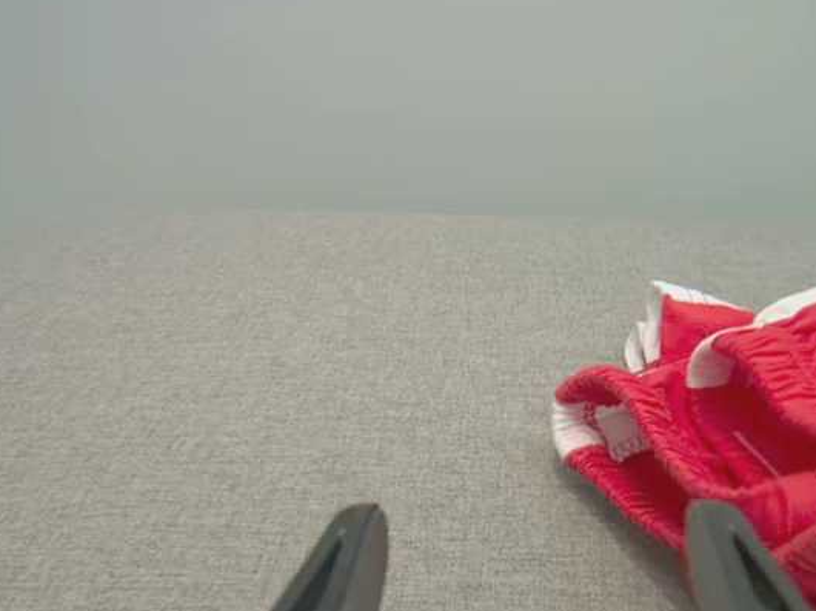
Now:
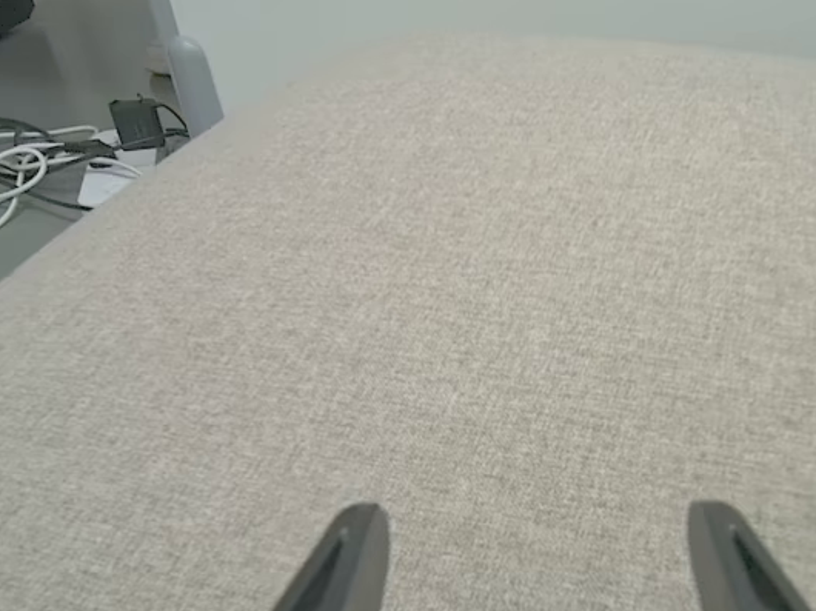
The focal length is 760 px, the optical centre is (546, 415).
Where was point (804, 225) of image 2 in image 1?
[385, 418]
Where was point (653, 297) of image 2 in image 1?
[206, 531]
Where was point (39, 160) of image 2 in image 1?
out of view
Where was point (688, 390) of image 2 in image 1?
out of view
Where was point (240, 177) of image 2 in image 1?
out of view
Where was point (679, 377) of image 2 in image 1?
out of view
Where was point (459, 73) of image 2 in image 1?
[80, 271]
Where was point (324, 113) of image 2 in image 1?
out of view
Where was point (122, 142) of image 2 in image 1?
out of view
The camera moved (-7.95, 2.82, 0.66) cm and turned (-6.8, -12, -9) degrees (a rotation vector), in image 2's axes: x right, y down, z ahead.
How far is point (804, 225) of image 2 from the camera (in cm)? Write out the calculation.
Match in image 1: (385, 418)
Lens distortion: small
With the camera's turn undone = (385, 418) rotated by (6.8, 12, 9) degrees = (554, 316)
Shift in x = 554 - 804 = -250 px
Pixels from centre = 554 - 546 = 8 px
Depth = (focal length * move right - pixels from centre * move ahead) / shift = (760 * (-7.95) - 8 * 0.66) / (-250) = (-6042 - 5.28) / (-250) = -6047.28 / (-250) = 24.2 cm
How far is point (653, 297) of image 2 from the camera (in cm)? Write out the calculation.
Match in image 1: (206, 531)
Lens distortion: small
With the camera's turn undone = (206, 531) rotated by (6.8, 12, 9) degrees = (378, 397)
Shift in x = 378 - 653 = -275 px
Pixels from centre = 378 - 546 = -168 px
Depth = (focal length * move right - pixels from centre * move ahead) / shift = (760 * (-7.95) - (-168) * 0.66) / (-275) = (-6042 - (-110.88)) / (-275) = -5931.12 / (-275) = 21.6 cm
